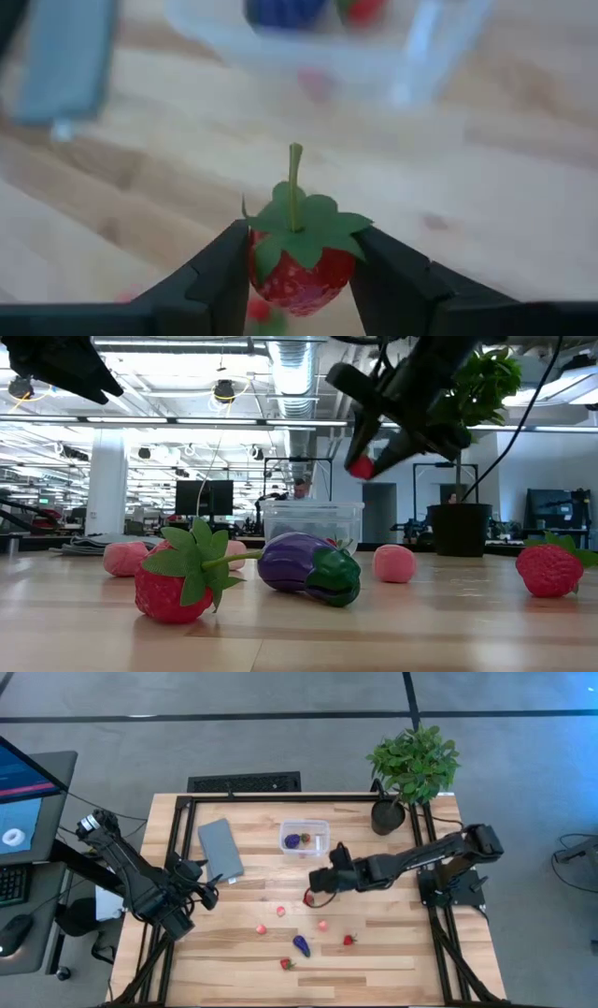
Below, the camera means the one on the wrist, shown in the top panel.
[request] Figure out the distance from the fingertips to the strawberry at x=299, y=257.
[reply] approx 0.022 meters
